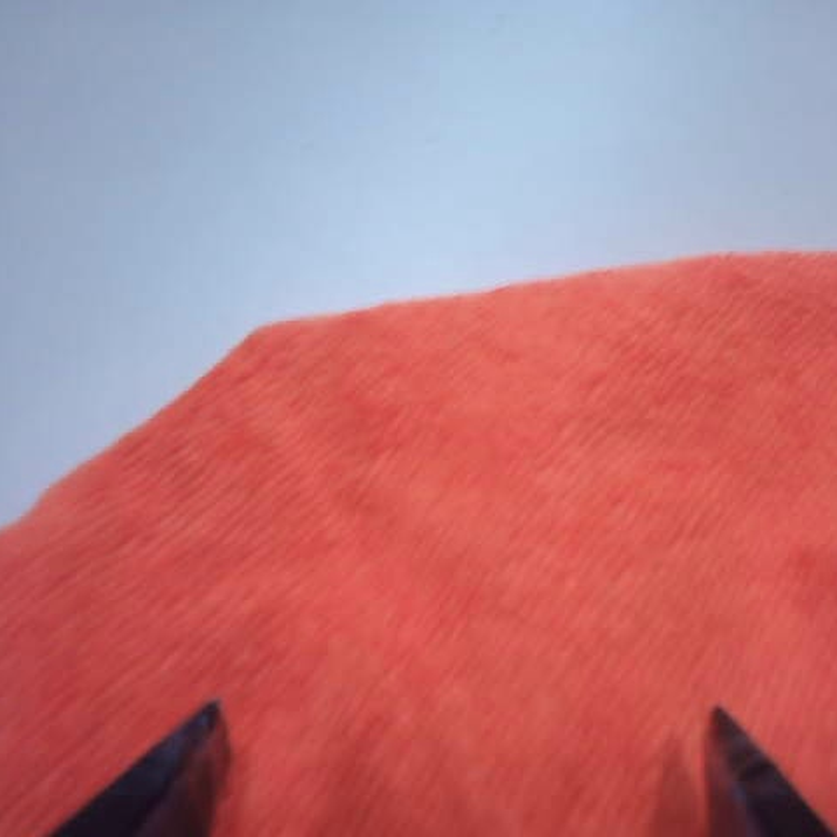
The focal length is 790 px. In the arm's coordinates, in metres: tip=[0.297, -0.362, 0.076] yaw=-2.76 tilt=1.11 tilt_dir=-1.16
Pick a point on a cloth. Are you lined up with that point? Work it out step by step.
Cloth: pixel (466, 548)
Spot straight below the gripper: (483, 783)
Offset right in the image: about -0.005 m
Offset up in the image: about 0.038 m
Image right, in the arm's axes = (cos(yaw), sin(yaw)) = (cos(-2.76), sin(-2.76)) = (-0.928, -0.372)
Image up, in the arm's axes = (-sin(yaw), cos(yaw)) = (0.372, -0.928)
Move = offset right * image right + offset up * image up = -0.005 * (-0.928, -0.372) + 0.038 * (0.372, -0.928) = (0.019, -0.033) m
Target = tip + move = (0.297, -0.362) + (0.019, -0.033) = (0.316, -0.395) m
Length of the move = sqrt(0.019^2 + (-0.033)^2) = 0.038 m
Lined up (within 0.02 m)? 0.038 >= 0.02, so no
